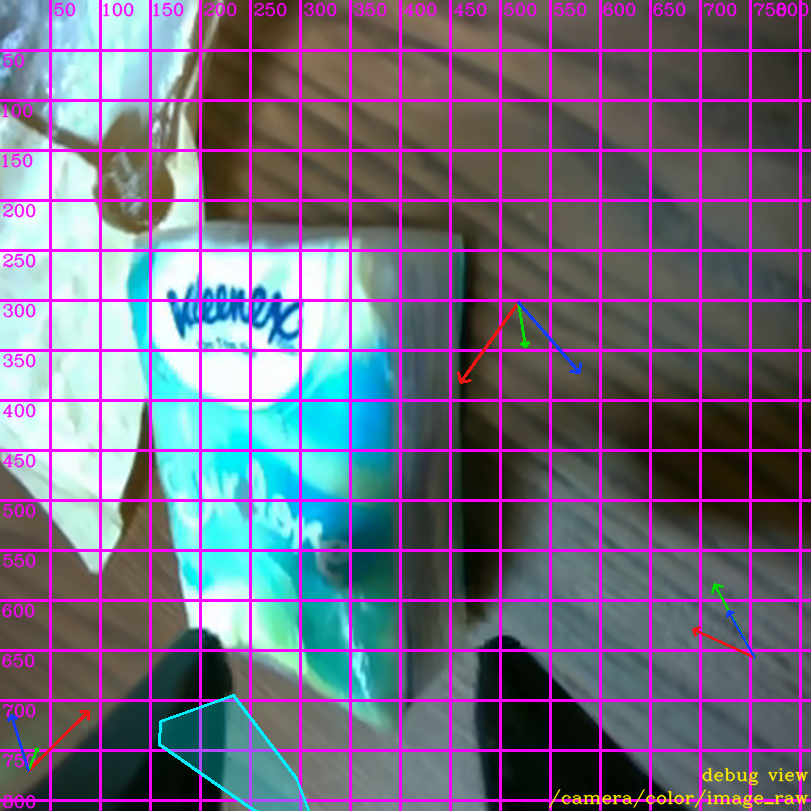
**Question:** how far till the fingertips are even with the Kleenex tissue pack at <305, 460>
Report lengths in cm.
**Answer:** Roughly 1.7 centimeters

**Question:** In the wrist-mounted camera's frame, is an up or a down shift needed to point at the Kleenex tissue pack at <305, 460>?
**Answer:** Up

